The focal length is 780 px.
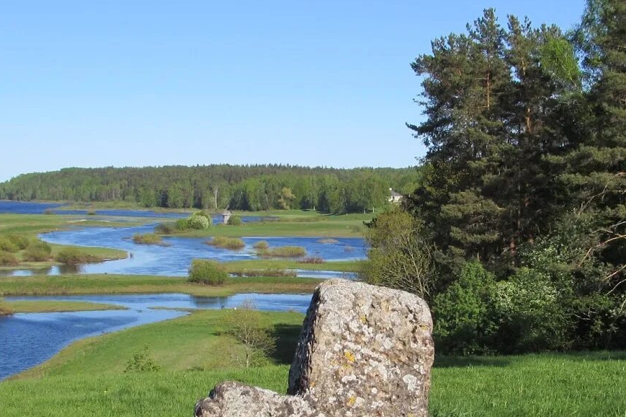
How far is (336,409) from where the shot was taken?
376 centimetres

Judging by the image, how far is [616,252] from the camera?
30.6m

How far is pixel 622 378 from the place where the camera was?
11.9 meters

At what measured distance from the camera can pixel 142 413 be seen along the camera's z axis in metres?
13.3

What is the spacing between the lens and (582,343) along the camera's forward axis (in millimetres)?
29900

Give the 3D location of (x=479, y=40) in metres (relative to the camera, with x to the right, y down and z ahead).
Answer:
(8.16, -8.21, 38.52)

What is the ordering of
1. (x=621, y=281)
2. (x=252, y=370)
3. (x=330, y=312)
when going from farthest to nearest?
(x=621, y=281) > (x=252, y=370) > (x=330, y=312)

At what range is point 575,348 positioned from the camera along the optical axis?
29579mm

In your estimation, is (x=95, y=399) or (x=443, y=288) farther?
(x=443, y=288)

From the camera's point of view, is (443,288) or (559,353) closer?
(559,353)

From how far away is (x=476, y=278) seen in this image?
3155 cm

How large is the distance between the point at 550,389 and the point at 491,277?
68.8 ft

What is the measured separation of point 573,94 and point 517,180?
15.8 feet

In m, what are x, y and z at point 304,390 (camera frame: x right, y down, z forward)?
(-0.04, 0.92, 3.88)

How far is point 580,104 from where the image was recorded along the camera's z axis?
114 feet

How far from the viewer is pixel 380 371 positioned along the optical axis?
12.7ft

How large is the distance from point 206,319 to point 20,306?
19.3m

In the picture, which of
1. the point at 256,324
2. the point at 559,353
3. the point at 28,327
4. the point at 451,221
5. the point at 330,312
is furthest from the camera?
the point at 28,327

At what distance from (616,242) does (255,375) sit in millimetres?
19078

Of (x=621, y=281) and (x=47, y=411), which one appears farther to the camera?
(x=621, y=281)

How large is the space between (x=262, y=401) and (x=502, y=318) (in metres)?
26.8

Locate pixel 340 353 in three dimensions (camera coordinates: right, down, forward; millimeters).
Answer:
(140, 728, 3865)

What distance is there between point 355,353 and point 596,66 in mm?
31565
